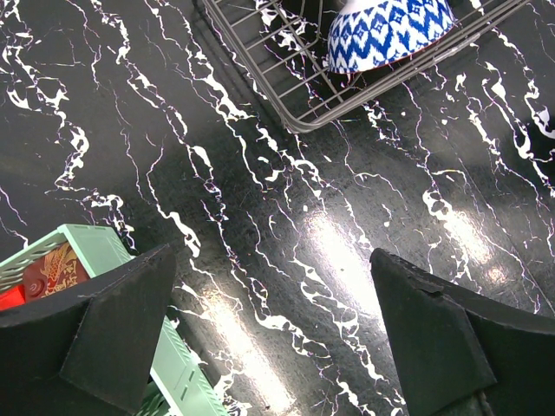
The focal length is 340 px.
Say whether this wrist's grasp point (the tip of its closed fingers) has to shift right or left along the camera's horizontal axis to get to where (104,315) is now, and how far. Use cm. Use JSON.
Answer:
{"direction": "left", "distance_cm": 4.3}

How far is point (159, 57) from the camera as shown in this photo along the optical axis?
36.1 cm

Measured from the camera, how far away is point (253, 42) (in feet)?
1.216

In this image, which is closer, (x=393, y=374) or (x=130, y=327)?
(x=130, y=327)

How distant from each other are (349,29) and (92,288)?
286mm

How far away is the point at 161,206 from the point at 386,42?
25.8 centimetres

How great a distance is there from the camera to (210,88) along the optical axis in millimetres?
362

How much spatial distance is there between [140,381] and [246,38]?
358 mm

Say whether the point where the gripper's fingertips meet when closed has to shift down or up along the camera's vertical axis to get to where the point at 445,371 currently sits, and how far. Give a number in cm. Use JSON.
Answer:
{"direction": "down", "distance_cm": 2.3}

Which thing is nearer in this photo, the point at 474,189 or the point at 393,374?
the point at 393,374

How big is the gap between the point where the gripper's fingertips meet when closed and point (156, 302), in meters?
0.052

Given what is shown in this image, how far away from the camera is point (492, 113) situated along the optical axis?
38.8 centimetres

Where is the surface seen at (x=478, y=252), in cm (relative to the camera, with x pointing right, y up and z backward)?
(22.1, -4.6, -37.2)

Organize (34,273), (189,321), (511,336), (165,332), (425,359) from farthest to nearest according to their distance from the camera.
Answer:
(189,321)
(165,332)
(34,273)
(425,359)
(511,336)

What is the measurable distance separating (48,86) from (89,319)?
367 millimetres

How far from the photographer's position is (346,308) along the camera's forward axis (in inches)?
13.96

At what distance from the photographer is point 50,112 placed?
0.346 m

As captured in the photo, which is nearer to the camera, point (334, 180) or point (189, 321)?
point (189, 321)

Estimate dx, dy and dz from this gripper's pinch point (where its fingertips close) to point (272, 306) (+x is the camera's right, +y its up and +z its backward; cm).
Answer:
(-0.4, -7.9, -19.9)

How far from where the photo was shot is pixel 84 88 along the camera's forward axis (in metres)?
0.351

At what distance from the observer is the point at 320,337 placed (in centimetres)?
35.0

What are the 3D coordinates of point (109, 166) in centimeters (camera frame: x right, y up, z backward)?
(-17.4, 4.6, -34.7)

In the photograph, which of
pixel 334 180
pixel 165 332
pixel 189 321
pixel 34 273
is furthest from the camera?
pixel 334 180

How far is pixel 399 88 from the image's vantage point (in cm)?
38.0

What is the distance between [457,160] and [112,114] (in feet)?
1.245

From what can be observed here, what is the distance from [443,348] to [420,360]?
16 mm

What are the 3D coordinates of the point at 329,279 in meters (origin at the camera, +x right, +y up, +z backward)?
(0.053, -0.072, -0.356)
